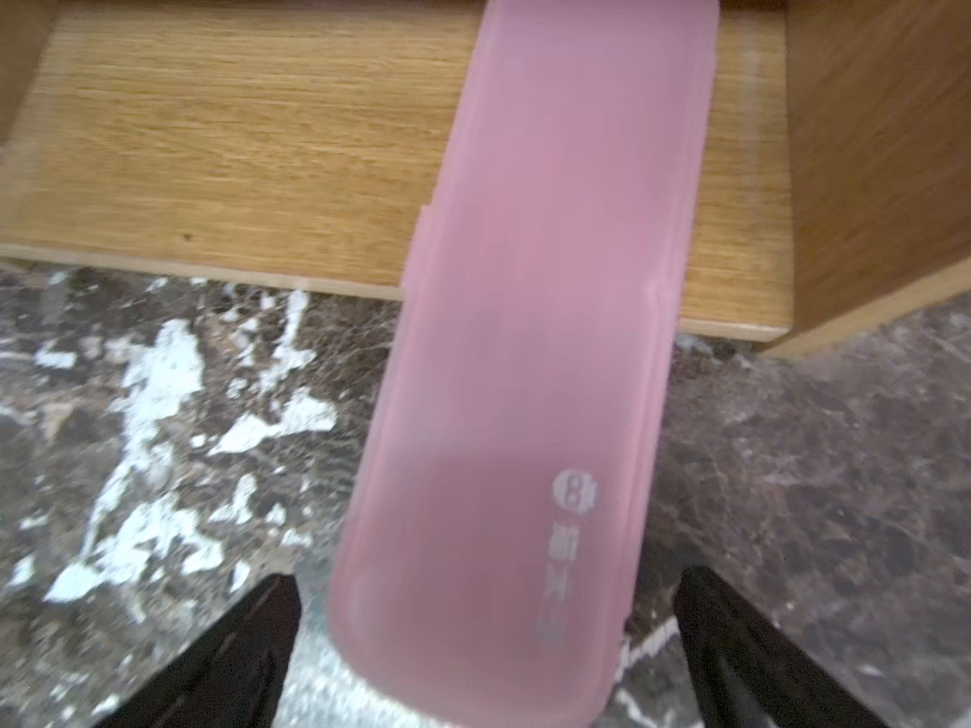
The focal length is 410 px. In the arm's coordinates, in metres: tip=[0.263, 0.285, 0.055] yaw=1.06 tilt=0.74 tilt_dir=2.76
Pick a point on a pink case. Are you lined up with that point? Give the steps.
Pink case: at (538, 315)
Going straight down, the gripper lands at: (496, 564)
Offset right in the image ≈ 0.015 m
Offset up in the image ≈ 0.065 m
Image right, in the arm's axes = (cos(yaw), sin(yaw)) = (cos(1.06), sin(1.06)) = (0.489, 0.872)
Image up, in the arm's axes = (-sin(yaw), cos(yaw)) = (-0.872, 0.489)
Move = offset right × image right + offset up × image up = 0.015 × (0.489, 0.872) + 0.065 × (-0.872, 0.489) = (-0.049, 0.045) m
Target = tip + move = (0.263, 0.285) + (-0.049, 0.045) = (0.214, 0.330) m
Distance to move = √((-0.049)² + 0.045²) = 0.067 m
Lined up (within 0.02 m)? 0.067 ≥ 0.02, so no
